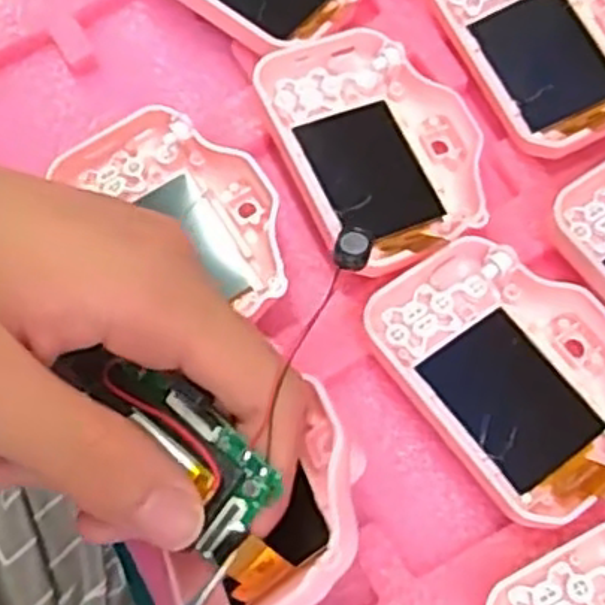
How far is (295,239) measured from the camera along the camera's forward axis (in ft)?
0.993

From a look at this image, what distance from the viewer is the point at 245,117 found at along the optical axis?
309mm

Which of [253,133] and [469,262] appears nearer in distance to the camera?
[469,262]

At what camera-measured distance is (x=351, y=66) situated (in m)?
0.305

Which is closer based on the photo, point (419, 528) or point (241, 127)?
point (419, 528)

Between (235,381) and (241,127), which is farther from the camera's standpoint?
(241,127)

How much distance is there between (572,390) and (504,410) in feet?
0.073

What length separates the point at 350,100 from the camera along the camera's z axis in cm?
30.3

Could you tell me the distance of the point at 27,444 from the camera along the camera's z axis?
196 mm

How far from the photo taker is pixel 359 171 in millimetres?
293

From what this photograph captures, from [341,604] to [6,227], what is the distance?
5.49 inches

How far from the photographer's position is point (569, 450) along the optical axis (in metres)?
0.251

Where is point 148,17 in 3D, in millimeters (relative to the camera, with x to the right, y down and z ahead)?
(-58, -108, 341)

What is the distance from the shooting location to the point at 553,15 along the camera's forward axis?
0.306 m

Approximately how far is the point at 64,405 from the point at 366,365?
0.108m

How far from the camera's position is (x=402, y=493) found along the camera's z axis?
0.868ft

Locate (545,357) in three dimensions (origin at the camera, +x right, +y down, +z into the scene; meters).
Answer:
(0.074, 0.017, 0.265)

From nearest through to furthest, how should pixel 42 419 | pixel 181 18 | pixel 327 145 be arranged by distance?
pixel 42 419
pixel 327 145
pixel 181 18

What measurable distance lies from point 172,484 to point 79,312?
4.5 centimetres

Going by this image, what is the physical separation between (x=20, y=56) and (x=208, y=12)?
7.8 cm

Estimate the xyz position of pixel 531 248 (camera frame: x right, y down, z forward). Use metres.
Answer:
(0.073, -0.017, 0.280)

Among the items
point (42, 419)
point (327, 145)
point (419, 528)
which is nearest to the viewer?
point (42, 419)

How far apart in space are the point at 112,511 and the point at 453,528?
0.348 ft
